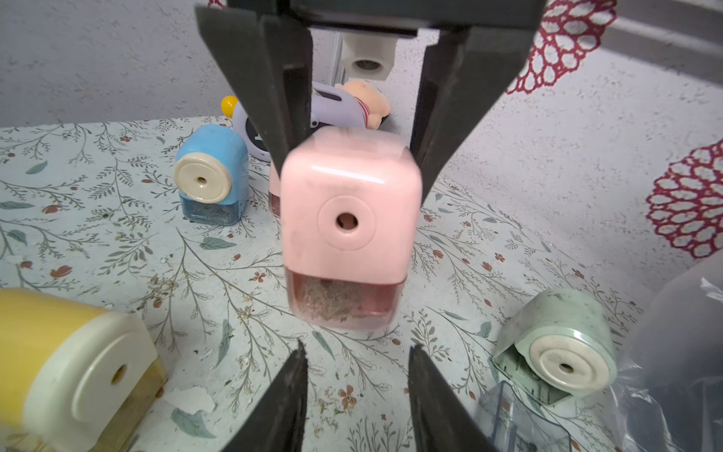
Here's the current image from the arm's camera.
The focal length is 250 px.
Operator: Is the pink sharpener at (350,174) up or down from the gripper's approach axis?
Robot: Move the gripper up.
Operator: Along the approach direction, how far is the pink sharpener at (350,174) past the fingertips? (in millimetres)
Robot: About 21 mm, forward only.
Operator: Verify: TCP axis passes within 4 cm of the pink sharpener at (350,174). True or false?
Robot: False.
